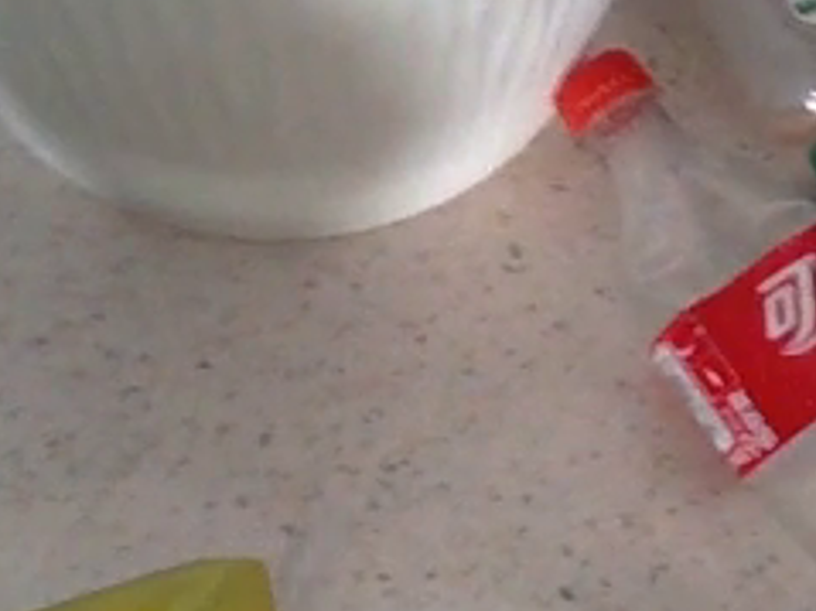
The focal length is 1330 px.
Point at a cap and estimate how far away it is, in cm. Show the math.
Pixel: (606, 80)
Endpoints: (557, 110), (639, 63)
Span in pixels = sqrt((639 - 557)**2 + (110 - 63)**2) = 95 px
True span ~ 2.9 cm
Distance = focal length * true span / span in pixels = 1330 * 2.9 / 95 = 40.6 cm
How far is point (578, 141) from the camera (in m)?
0.44
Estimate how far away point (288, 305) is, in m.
0.40
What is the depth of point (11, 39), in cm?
31.6
